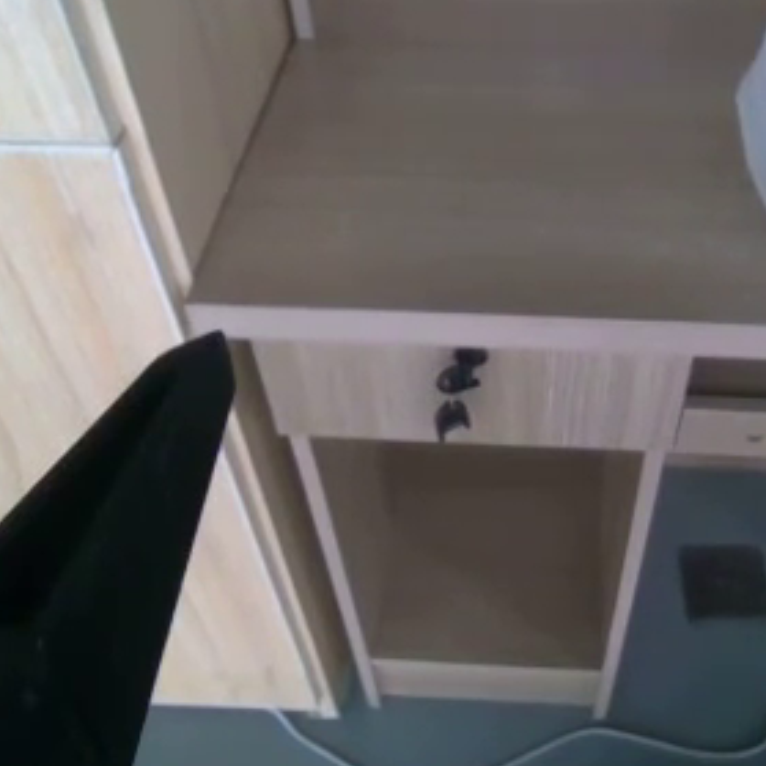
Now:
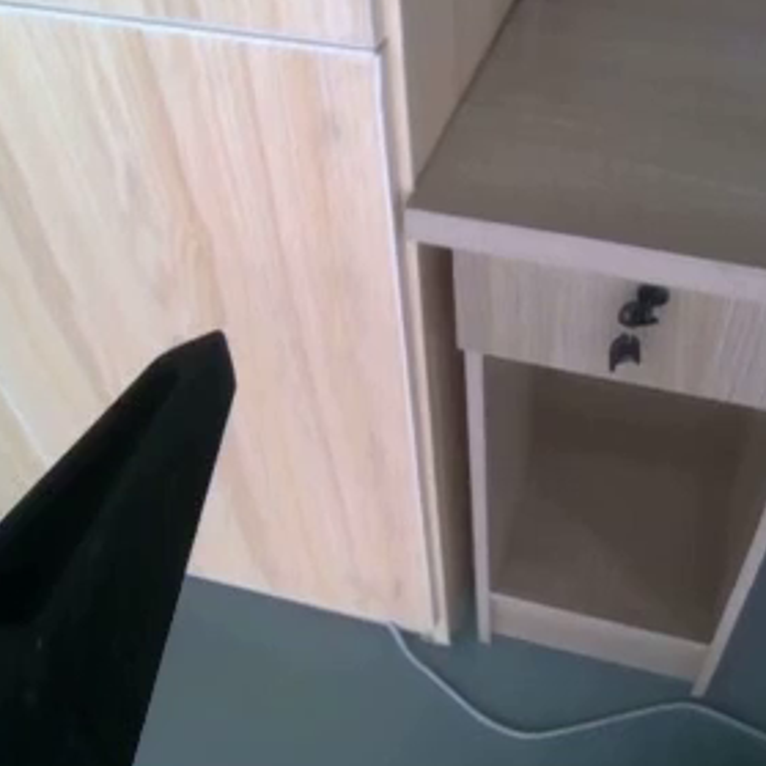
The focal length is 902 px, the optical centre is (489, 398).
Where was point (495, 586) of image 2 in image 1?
[374, 652]
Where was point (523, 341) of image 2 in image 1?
[345, 419]
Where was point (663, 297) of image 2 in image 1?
[481, 358]
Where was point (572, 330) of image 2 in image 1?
[394, 402]
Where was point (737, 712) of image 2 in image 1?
[641, 728]
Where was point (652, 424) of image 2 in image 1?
[512, 449]
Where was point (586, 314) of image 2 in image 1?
[404, 384]
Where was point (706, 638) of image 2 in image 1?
[597, 664]
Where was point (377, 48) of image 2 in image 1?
[114, 140]
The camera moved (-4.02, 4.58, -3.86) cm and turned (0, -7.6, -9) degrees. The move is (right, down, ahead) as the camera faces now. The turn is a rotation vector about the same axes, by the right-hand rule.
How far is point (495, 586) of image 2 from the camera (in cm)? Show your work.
Same point in image 1: (374, 652)
Lens distortion: small
Corrected for the turn = (374, 652) rotated by (0, 7.6, 9) degrees = (456, 638)
Parallax in y = 638 - 586 = 52 px
Pixels from centre = 638 - 398 = 240 px
Depth = (focal length × move down - pixels from centre × move ahead) / parallax = (902 × 4.58 - 240 × (-3.86)) / 52 = (4131.16 - (-926.4)) / 52 = 5057.56 / 52 = 97.3 cm
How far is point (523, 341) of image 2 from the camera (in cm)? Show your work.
Same point in image 1: (345, 419)
Lens distortion: small
Corrected for the turn = (345, 419) rotated by (0, 7.6, 9) degrees = (464, 406)
Parallax in y = 406 - 341 = 65 px
Pixels from centre = 406 - 398 = 8 px
Depth = (focal length × move down - pixels from centre × move ahead) / parallax = (902 × 4.58 - 8 × (-3.86)) / 65 = (4131.16 - (-30.88)) / 65 = 4162.04 / 65 = 64.0 cm
